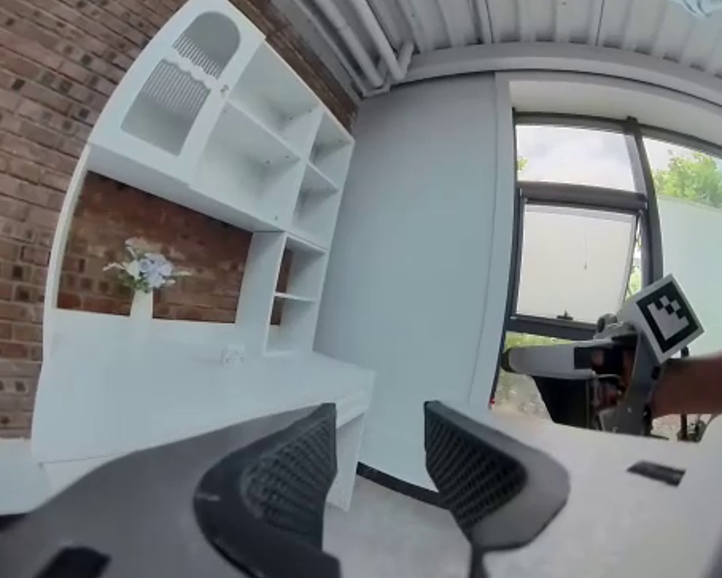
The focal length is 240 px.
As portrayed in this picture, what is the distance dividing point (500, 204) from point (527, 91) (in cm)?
104.4

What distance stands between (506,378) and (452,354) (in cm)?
46.4

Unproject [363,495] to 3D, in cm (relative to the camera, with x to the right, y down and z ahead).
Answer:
(-1.0, 117.1, 111.3)

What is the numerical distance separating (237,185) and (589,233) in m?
1.970

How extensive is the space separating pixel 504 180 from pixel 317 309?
4.023ft

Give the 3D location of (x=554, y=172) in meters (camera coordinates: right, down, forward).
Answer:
(1.295, -0.801, 1.237)

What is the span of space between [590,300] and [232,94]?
2.141 m

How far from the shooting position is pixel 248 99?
0.891 m

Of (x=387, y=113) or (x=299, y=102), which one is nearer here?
(x=299, y=102)

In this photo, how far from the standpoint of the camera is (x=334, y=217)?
122.3cm

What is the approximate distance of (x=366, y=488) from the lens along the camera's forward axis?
1.183 metres

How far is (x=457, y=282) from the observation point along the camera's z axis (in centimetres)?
118.0

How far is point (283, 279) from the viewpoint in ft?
4.306

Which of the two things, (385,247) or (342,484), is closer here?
(342,484)

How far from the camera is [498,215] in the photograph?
111.5 cm

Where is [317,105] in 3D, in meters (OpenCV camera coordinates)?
(-0.225, -0.875, 0.987)

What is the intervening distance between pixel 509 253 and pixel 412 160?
2.793 ft

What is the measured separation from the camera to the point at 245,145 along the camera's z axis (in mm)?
894

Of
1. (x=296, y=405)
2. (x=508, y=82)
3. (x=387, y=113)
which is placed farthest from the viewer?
(x=387, y=113)

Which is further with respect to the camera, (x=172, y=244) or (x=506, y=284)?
(x=506, y=284)

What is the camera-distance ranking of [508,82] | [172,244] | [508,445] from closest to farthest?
[508,445] → [172,244] → [508,82]

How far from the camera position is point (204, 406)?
1.488 feet

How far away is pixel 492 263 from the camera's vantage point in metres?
1.103
